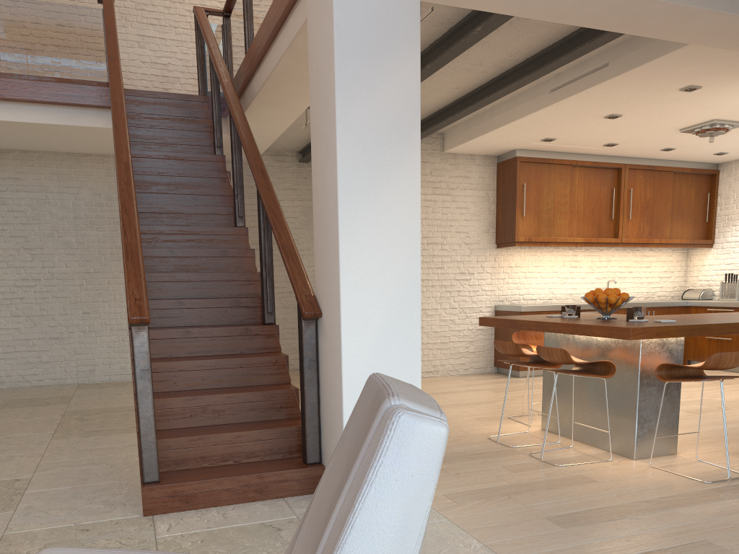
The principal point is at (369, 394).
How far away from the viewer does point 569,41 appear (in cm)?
484

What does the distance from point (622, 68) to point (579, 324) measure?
2.45 metres

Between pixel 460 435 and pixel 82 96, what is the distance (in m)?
5.11

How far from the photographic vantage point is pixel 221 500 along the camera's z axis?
344 cm

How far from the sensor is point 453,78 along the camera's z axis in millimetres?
5756

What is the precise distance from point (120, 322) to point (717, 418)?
22.8 ft

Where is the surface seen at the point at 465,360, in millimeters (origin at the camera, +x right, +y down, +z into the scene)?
(1280, -451, 8360)

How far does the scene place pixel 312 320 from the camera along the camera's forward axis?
3.52 m

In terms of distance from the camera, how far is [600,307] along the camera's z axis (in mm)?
4502

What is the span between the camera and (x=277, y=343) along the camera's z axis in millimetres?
4430

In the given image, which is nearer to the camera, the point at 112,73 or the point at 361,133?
the point at 361,133

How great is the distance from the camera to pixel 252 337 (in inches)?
172

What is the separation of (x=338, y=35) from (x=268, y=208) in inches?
52.7

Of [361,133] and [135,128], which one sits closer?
[361,133]

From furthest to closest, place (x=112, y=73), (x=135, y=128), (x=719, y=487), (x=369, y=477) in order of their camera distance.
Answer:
1. (x=135, y=128)
2. (x=112, y=73)
3. (x=719, y=487)
4. (x=369, y=477)

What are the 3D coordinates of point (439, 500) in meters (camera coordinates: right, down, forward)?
(0.38, 0.59, 3.47)

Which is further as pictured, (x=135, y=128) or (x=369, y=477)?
(x=135, y=128)

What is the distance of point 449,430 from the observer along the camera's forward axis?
204 inches

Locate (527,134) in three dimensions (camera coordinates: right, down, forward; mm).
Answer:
(1751, -2873, 6956)

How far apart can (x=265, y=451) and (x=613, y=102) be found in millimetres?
4621

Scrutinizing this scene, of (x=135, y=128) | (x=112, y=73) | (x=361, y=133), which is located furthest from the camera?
(x=135, y=128)

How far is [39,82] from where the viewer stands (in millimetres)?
6211

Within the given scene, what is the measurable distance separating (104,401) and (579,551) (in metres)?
5.58
